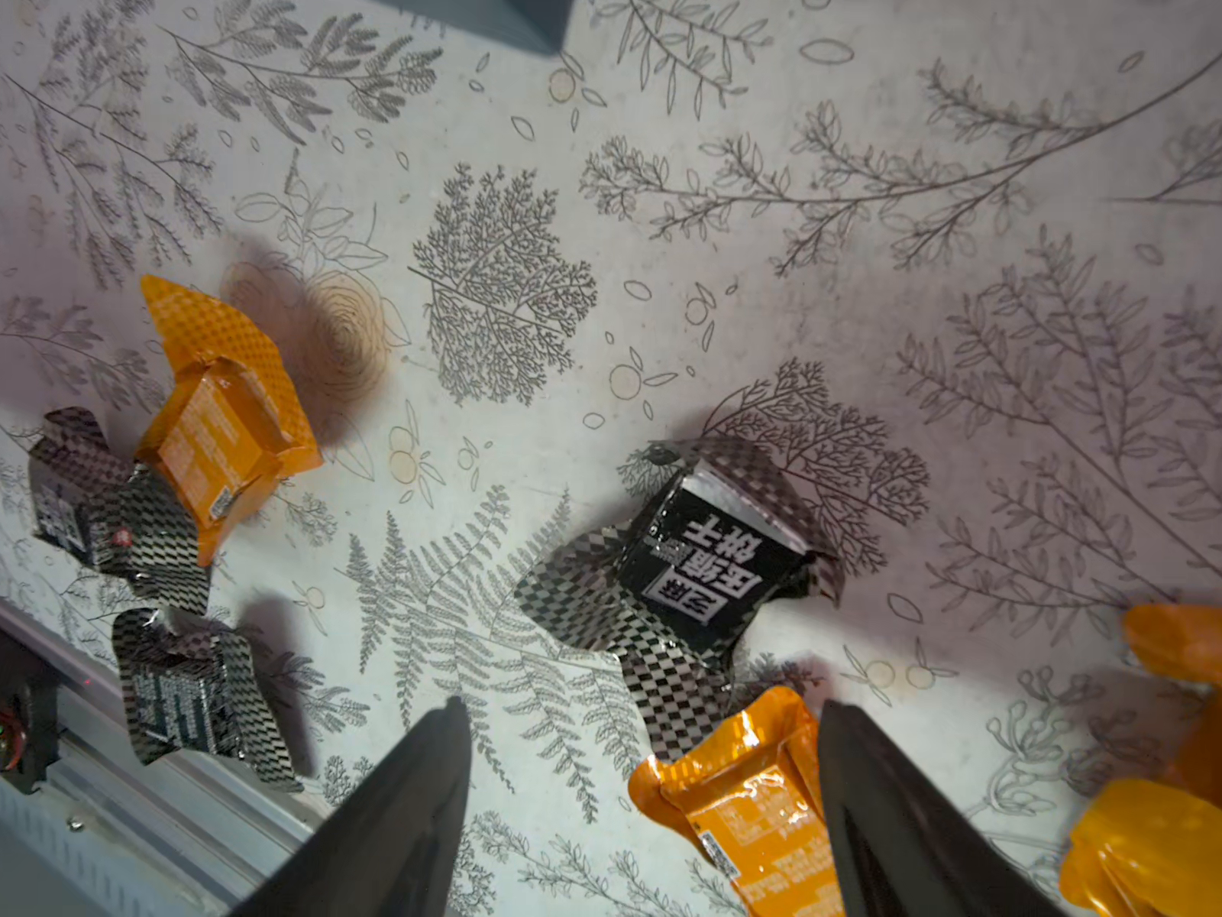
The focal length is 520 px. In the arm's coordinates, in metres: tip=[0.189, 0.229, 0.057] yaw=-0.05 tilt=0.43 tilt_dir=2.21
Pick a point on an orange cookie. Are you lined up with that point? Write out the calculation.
Orange cookie: pixel (749, 802)
Going straight down, the gripper lands at: (680, 648)
Error right in the picture ≈ 0.019 m
Error up in the picture ≈ -0.034 m
Picture right, in the arm's axes = (cos(yaw), sin(yaw)) = (cos(-0.05), sin(-0.05)) = (0.999, -0.050)
Picture up, in the arm's axes = (-sin(yaw), cos(yaw)) = (0.050, 0.999)
Move = error right · picture right + error up · picture up = 0.019 · (0.999, -0.050) + (-0.034) · (0.050, 0.999) = (0.017, -0.035) m
Goal = tip + move = (0.189, 0.229) + (0.017, -0.035) = (0.206, 0.194) m
Distance to move = √(0.017² + (-0.035)²) = 0.039 m
Lined up (within 0.02 m)? 0.039 ≥ 0.02, so no
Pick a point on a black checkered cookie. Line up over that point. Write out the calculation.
Black checkered cookie: pixel (709, 571)
Going straight down, the gripper lands at: (680, 648)
Error right in the picture ≈ 0.008 m
Error up in the picture ≈ 0.021 m
Picture right, in the arm's axes = (cos(yaw), sin(yaw)) = (cos(-0.05), sin(-0.05)) = (0.999, -0.050)
Picture up, in the arm's axes = (-sin(yaw), cos(yaw)) = (0.050, 0.999)
Move = error right · picture right + error up · picture up = 0.008 · (0.999, -0.050) + 0.021 · (0.050, 0.999) = (0.009, 0.021) m
Goal = tip + move = (0.189, 0.229) + (0.009, 0.021) = (0.198, 0.250) m
Distance to move = √(0.009² + 0.021²) = 0.023 m
Lined up before moving (within 0.02 m)? 0.023 ≥ 0.02, so no
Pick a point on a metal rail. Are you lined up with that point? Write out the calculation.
Metal rail: pixel (106, 794)
Going straight down, the gripper lands at: (680, 648)
Error right in the picture ≈ -0.296 m
Error up in the picture ≈ -0.132 m
Picture right, in the arm's axes = (cos(yaw), sin(yaw)) = (cos(-0.05), sin(-0.05)) = (0.999, -0.050)
Picture up, in the arm's axes = (-sin(yaw), cos(yaw)) = (0.050, 0.999)
Move = error right · picture right + error up · picture up = -0.296 · (0.999, -0.050) + (-0.132) · (0.050, 0.999) = (-0.302, -0.117) m
Goal = tip + move = (0.189, 0.229) + (-0.302, -0.117) = (-0.113, 0.112) m
Distance to move = √((-0.302)² + (-0.117)²) = 0.324 m
Lined up (within 0.02 m)? 0.324 ≥ 0.02, so no
